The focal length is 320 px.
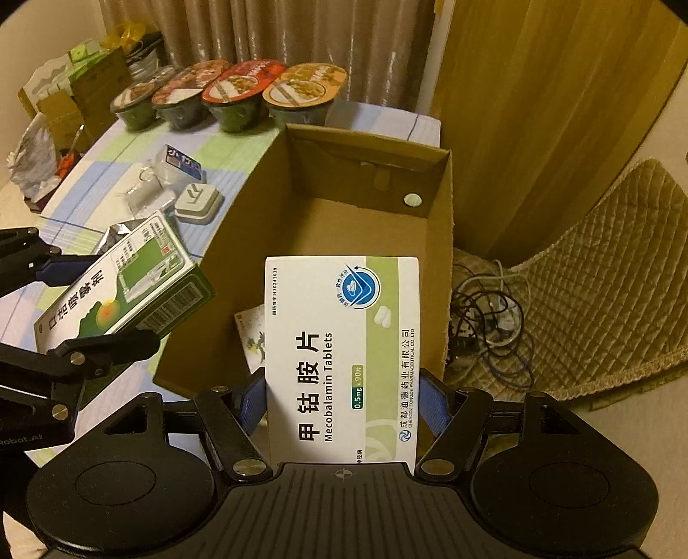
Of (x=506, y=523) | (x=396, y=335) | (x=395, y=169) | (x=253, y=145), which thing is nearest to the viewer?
(x=506, y=523)

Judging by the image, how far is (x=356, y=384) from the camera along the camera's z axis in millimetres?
110

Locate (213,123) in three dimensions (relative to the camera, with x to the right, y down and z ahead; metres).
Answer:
(-0.262, -0.352, 0.567)

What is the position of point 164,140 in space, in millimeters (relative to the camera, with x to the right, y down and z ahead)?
(-367, -315, 542)

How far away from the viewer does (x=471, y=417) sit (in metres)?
0.073

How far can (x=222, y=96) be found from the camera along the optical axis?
1.558 ft

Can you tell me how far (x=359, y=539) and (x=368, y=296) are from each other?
8.4cm

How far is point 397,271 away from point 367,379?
0.041 meters

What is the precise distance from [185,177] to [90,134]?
53.5cm

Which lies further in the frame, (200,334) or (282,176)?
(282,176)

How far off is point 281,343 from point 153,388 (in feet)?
1.046

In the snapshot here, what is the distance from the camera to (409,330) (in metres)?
0.112

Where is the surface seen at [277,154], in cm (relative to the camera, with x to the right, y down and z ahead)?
(-7.6, -17.0, 36.7)

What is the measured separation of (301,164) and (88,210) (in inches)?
16.98

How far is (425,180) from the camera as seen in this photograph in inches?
14.97

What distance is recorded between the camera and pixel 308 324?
112mm

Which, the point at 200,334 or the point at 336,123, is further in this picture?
the point at 336,123

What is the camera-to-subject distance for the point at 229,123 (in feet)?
1.716

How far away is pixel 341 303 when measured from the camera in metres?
0.113

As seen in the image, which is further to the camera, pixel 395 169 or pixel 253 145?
pixel 253 145

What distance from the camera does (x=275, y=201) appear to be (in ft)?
1.294

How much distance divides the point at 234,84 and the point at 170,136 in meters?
0.179

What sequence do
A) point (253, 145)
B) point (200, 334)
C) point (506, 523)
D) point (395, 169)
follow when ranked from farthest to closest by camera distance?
1. point (253, 145)
2. point (395, 169)
3. point (200, 334)
4. point (506, 523)
